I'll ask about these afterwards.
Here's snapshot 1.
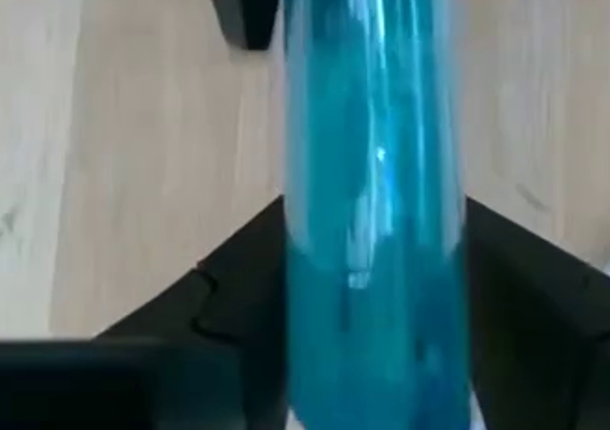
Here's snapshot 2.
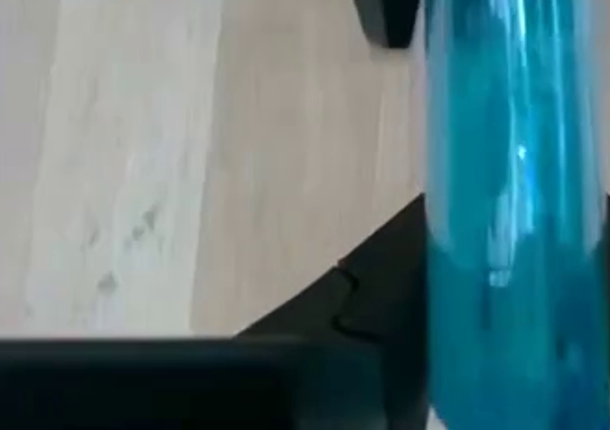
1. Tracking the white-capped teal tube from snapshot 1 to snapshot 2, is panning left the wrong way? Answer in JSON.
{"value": "yes"}
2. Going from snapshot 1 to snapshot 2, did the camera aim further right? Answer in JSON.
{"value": "no"}
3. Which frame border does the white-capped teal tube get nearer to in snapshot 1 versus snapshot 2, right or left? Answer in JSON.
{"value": "left"}
